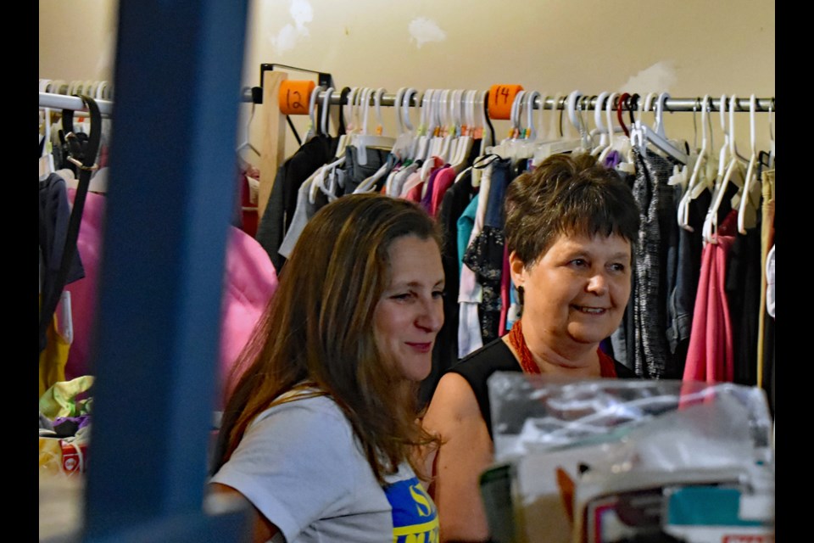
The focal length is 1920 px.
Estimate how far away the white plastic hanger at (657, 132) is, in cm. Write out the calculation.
Edge pixels: (660, 94), (684, 165)
Actual span ≈ 20.2 cm
Apparent span = sqrt((684 - 660)^2 + (165 - 94)^2) = 75 px
Depth = focal length * actual span / apparent span = 1920 * 20.2 / 75 = 517.1 cm
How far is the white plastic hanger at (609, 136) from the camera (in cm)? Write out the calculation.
Edge pixels: (613, 92), (611, 166)
Actual span ≈ 19.9 cm
Apparent span = sqrt((613 - 611)^2 + (166 - 92)^2) = 74 px
Depth = focal length * actual span / apparent span = 1920 * 19.9 / 74 = 516.3 cm
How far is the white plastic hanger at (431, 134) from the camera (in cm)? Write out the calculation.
Edge pixels: (431, 89), (427, 178)
Actual span ≈ 26.8 cm
Apparent span = sqrt((431 - 427)^2 + (178 - 89)^2) = 89 px
Depth = focal length * actual span / apparent span = 1920 * 26.8 / 89 = 578.2 cm
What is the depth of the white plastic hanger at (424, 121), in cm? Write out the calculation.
Edge pixels: (431, 89), (422, 160)
Actual span ≈ 21.9 cm
Apparent span = sqrt((431 - 422)^2 + (160 - 89)^2) = 72 px
Depth = focal length * actual span / apparent span = 1920 * 21.9 / 72 = 584.0 cm
